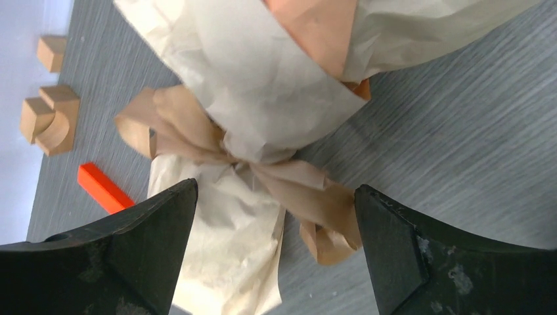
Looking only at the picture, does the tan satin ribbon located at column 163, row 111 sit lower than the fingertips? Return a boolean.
False.
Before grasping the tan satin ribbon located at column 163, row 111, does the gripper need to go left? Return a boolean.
True
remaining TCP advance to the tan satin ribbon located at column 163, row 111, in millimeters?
40 millimeters.
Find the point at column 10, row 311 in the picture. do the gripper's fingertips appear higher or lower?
Higher.
